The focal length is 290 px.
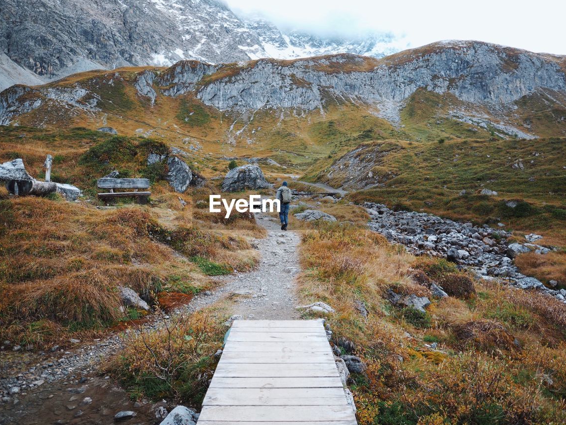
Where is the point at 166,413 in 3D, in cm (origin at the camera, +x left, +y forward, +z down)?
(182, 469, 314)

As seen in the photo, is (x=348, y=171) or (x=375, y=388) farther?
(x=348, y=171)

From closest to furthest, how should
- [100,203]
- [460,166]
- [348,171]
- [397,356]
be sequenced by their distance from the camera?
[397,356], [100,203], [460,166], [348,171]

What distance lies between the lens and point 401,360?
19.9ft

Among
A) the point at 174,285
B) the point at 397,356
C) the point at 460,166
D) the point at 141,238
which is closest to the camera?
the point at 397,356

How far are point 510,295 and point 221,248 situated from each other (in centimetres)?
1162

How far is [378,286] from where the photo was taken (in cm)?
995

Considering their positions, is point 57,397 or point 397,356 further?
point 397,356

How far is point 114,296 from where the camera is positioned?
23.8 feet

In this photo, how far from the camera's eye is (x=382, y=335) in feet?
21.6

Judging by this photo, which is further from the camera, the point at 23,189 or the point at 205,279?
the point at 23,189

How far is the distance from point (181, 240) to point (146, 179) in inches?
320

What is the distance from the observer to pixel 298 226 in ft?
69.4

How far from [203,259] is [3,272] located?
5.47 m

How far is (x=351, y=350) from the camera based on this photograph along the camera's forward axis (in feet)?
20.8

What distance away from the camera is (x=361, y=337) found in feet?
21.5

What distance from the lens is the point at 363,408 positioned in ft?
15.1

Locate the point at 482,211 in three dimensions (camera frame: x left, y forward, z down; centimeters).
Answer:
(-1921, 2765, -17)

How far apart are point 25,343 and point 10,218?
5394 millimetres

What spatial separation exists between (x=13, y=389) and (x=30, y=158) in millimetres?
19822

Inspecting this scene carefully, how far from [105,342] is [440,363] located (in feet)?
22.3

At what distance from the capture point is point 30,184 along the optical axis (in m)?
11.7

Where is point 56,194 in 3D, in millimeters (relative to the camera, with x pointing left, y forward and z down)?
(10323, 13422, -853)
